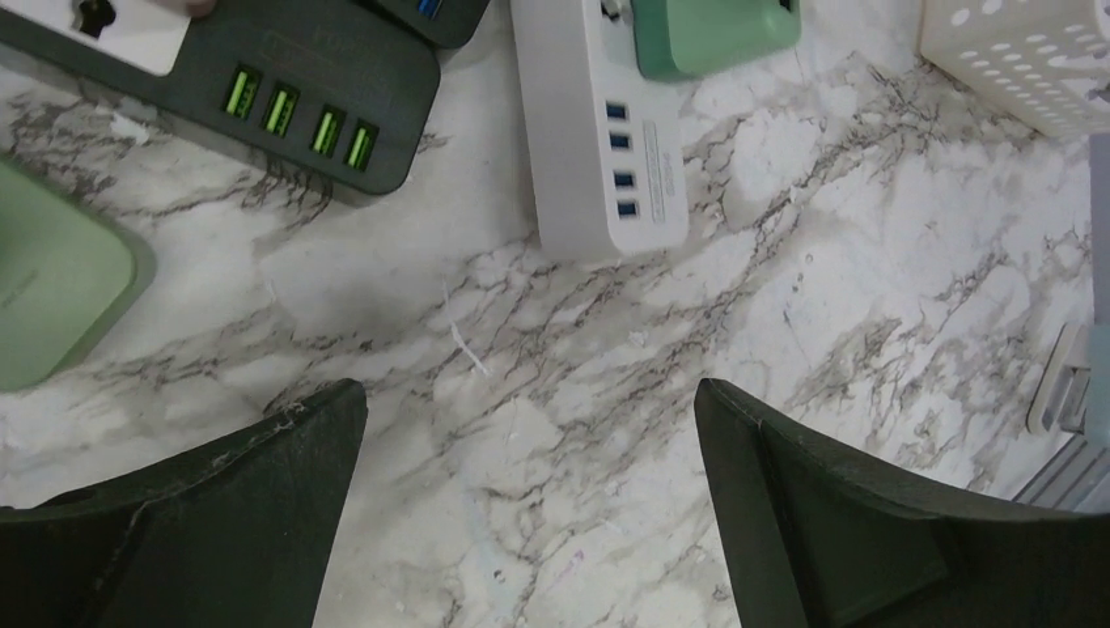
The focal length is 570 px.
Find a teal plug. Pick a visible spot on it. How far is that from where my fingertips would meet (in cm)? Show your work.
Where the fingertips would meet: pixel (532, 392), depth ≈ 14.9 cm
Teal plug: pixel (699, 35), depth ≈ 17.0 cm
Ahead = object depth − fingertip depth = 17.0 − 14.9 = 2.1 cm
Right of the fingertips ≈ 4.9 cm
Down from the fingertips ≈ -10.5 cm
Total distance = √(ahead² + right² + down²) = √(2.1² + 4.9² + (-10.5)²) = 11.8 cm
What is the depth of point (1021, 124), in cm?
41.3
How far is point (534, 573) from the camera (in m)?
0.239
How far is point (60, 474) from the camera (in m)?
0.157
